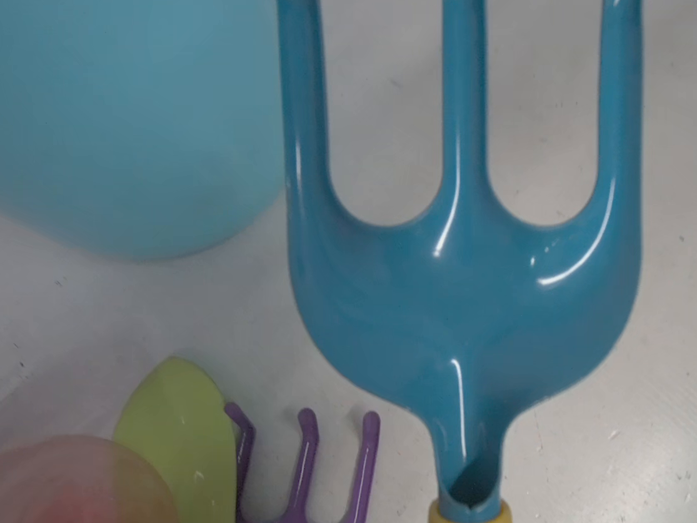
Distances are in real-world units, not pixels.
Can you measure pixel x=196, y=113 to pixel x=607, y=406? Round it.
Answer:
24 cm
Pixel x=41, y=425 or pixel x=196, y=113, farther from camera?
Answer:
Pixel x=41, y=425
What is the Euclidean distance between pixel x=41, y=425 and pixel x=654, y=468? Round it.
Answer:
33 cm
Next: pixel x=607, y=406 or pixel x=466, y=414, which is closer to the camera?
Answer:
Pixel x=466, y=414
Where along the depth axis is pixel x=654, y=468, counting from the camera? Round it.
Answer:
19 cm
